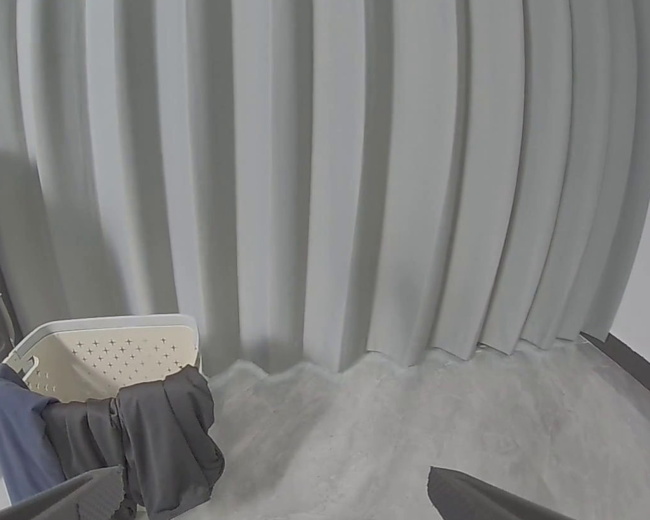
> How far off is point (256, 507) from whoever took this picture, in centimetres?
Around 55.8cm
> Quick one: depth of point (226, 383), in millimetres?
Around 945mm
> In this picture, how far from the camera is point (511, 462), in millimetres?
Around 709mm
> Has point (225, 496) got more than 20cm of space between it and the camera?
Yep
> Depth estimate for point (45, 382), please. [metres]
Around 0.508m
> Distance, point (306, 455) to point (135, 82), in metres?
Around 1.007m
